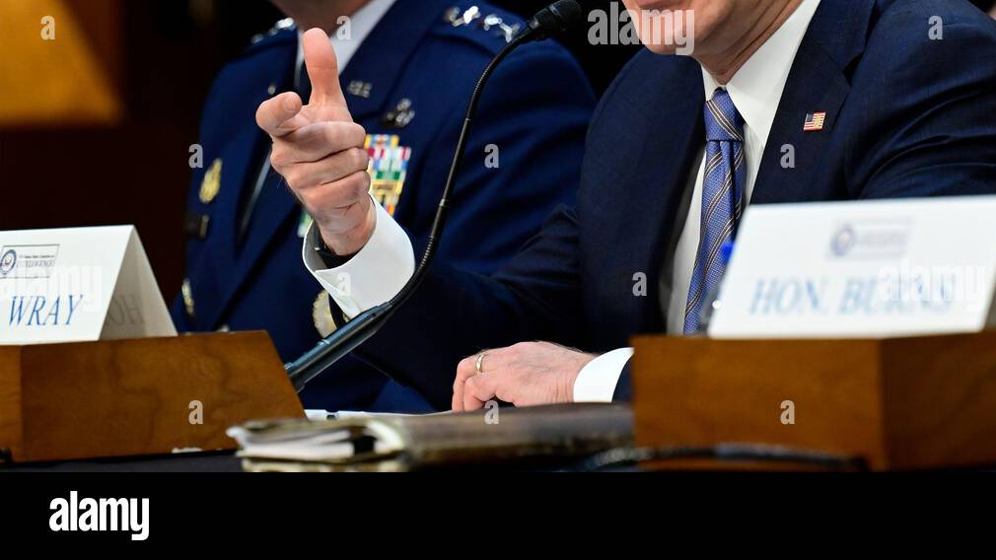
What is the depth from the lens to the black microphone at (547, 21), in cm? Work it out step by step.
Edge pixels: (520, 36), (579, 4)
True size across the view ≈ 7.7 cm
Size in pixels = √((579 − 520)² + (36 − 4)²) = 67 px
Focal length ≈ 1890 px
Distance = focal length × true size ÷ size in pixels = 1890 × 7.7 ÷ 67 = 217.2 cm
